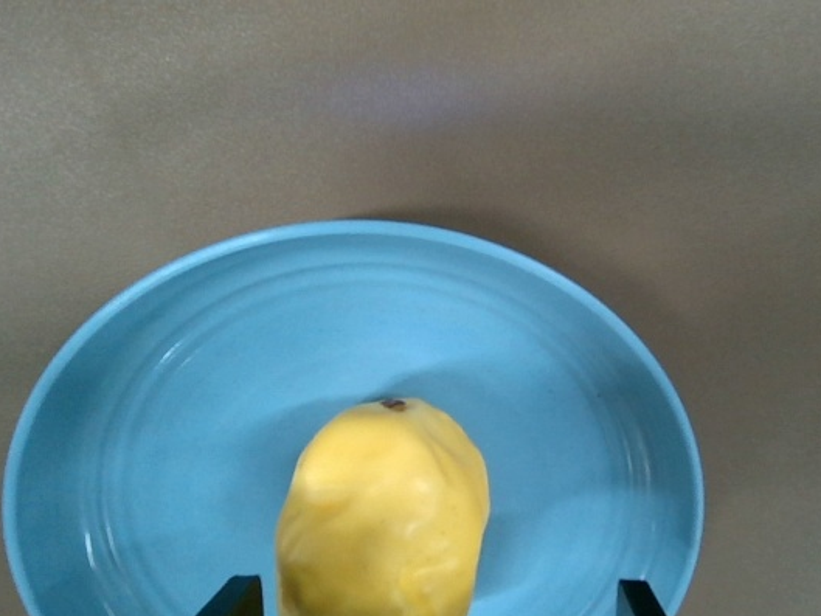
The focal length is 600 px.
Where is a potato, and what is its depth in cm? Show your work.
Position in the image: (385, 567)
Edges: (276, 546), (474, 585)
Apparent size = sqrt((474 - 276)^2 + (585 - 546)^2) = 202 px
Actual size: about 4.8 cm
Distance = focal length * actual size / apparent size = 600 * 4.8 / 202 = 14.3 cm
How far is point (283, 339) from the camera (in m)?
0.17
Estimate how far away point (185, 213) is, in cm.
16.1
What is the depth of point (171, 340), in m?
0.16
